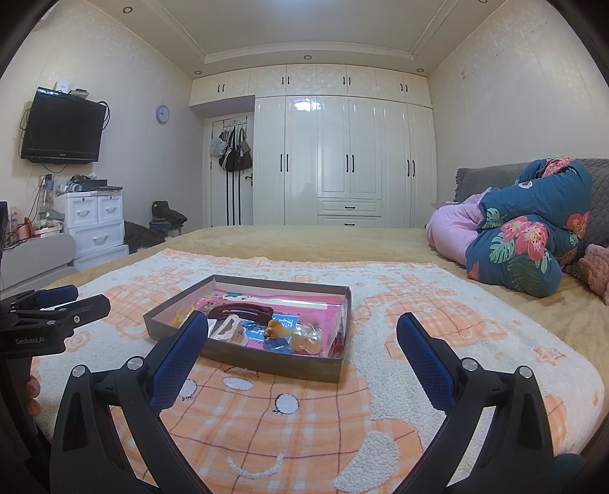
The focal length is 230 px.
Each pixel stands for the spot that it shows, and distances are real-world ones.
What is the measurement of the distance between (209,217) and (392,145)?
2870 mm

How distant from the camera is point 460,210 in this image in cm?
79.6

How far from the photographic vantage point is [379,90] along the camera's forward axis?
95.33 inches

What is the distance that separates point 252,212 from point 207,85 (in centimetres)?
208.1

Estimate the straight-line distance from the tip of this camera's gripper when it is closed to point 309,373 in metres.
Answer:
0.16

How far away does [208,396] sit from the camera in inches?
7.96

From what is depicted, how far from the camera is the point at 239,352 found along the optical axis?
25.6cm

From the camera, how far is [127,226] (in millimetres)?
1476

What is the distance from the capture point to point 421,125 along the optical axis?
8.122 ft

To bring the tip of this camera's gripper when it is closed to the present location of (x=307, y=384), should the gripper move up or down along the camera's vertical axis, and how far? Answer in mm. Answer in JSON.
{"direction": "down", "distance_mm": 119}

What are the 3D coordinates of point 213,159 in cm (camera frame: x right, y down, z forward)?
(-138.7, -142.3, 327.6)

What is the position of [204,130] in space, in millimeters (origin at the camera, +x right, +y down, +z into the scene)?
(-1560, -1924, 3152)

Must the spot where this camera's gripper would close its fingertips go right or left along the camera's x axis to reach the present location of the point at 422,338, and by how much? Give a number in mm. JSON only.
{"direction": "right", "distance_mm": 48}

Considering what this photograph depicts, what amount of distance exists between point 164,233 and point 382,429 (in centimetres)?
242.8

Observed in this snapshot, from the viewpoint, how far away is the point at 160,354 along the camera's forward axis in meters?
0.07

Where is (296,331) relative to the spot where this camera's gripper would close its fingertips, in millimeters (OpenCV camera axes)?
(-9, 71, 168)

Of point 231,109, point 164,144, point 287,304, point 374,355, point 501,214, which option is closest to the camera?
point 374,355

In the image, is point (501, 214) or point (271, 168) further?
point (271, 168)

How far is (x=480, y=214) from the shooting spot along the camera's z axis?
2.273 ft

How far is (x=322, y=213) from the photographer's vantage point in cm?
281.7

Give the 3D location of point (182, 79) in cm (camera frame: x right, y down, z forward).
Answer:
(-163.9, -233.5, 223.5)

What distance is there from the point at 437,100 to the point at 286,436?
3.44 metres

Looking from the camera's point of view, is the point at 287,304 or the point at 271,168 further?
the point at 271,168

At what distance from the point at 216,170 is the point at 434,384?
375.8cm

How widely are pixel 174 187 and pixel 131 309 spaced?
9.027ft

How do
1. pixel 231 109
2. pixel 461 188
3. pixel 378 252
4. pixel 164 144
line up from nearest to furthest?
pixel 378 252 < pixel 461 188 < pixel 164 144 < pixel 231 109
